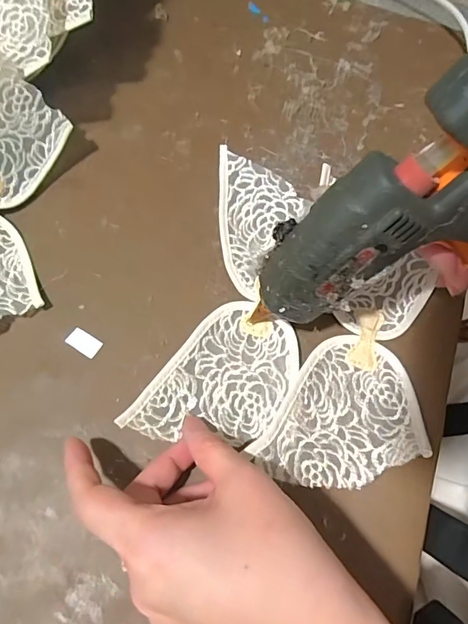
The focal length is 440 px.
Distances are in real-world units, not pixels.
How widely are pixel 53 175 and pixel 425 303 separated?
29.6 cm

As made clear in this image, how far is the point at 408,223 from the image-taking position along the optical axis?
20.4 centimetres

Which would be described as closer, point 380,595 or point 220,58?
point 380,595

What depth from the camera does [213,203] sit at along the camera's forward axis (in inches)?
13.27

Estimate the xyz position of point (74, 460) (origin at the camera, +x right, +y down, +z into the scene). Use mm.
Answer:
(-80, 74, 218)

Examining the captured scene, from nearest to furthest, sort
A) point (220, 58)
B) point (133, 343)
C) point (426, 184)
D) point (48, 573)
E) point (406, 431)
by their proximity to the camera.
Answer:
1. point (426, 184)
2. point (48, 573)
3. point (406, 431)
4. point (133, 343)
5. point (220, 58)

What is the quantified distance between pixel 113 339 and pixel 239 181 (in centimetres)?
15.0

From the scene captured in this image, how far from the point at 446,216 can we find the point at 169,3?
0.38 metres

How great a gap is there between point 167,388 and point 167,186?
16.6cm

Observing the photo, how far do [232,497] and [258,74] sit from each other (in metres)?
0.37

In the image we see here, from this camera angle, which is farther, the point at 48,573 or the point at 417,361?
the point at 417,361

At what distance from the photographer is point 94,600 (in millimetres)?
228

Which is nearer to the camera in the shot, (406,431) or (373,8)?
(406,431)

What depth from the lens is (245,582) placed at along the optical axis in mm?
169

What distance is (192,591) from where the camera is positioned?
17.4 centimetres

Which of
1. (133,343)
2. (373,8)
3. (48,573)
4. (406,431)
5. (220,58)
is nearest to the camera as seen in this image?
(48,573)

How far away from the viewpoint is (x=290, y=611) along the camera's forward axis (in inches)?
6.41

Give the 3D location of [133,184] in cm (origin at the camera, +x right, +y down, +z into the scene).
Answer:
(-8.0, -10.1, 34.5)

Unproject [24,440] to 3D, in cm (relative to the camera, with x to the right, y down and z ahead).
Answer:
(-12.6, 7.7, 26.1)

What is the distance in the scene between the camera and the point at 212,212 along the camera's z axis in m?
0.33

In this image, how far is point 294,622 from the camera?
162mm

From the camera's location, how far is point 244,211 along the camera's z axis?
32.9 centimetres
